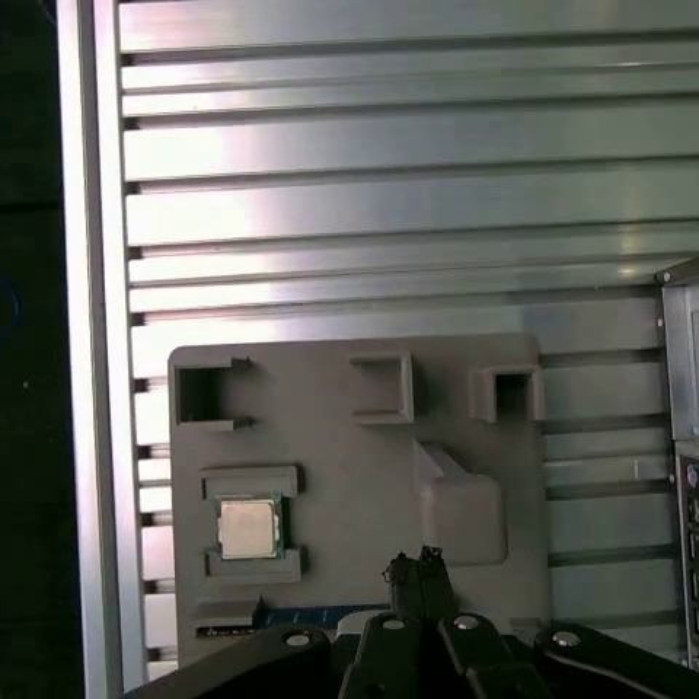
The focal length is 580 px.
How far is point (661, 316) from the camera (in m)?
0.35
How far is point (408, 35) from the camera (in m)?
0.35
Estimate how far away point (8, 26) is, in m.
1.22
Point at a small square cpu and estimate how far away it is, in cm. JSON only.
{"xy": [249, 523], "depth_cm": 32.2}
